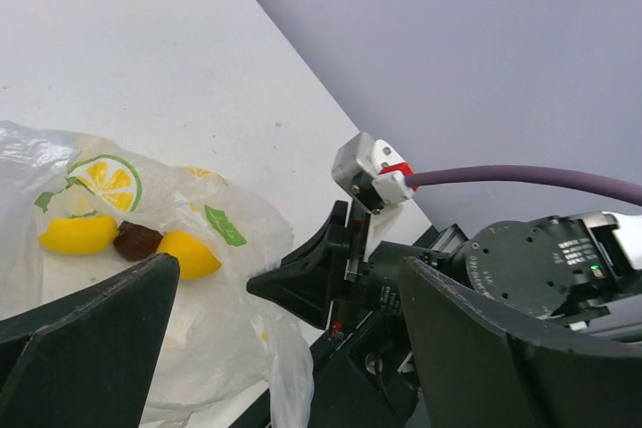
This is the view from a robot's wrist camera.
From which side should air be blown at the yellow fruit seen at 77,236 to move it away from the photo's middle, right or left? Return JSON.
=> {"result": "right"}
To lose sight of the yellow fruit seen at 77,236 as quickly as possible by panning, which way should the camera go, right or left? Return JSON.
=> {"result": "right"}
